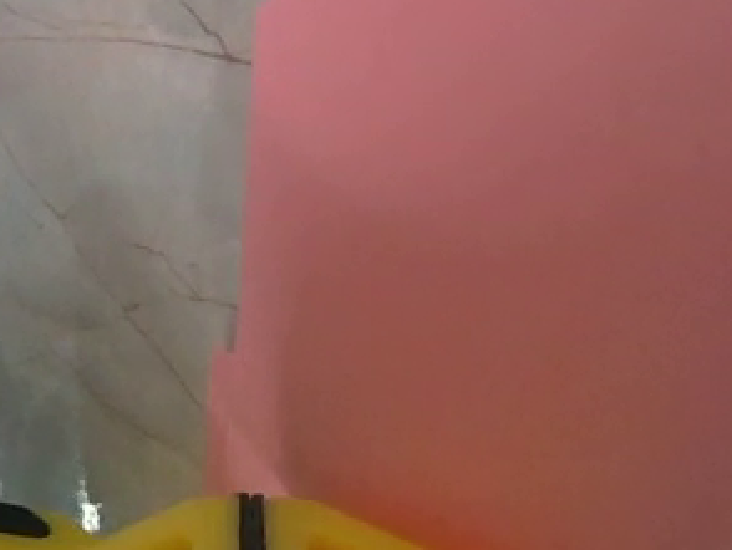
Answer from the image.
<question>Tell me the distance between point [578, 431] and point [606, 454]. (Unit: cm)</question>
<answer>approx. 0.3 cm</answer>
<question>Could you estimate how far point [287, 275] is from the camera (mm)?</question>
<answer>approx. 99 mm</answer>
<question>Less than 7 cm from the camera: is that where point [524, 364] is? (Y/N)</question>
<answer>N</answer>
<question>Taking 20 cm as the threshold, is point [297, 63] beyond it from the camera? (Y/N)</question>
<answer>N</answer>
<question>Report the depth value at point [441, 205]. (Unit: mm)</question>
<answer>approx. 85 mm</answer>
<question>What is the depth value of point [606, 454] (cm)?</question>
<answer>approx. 8.4 cm</answer>
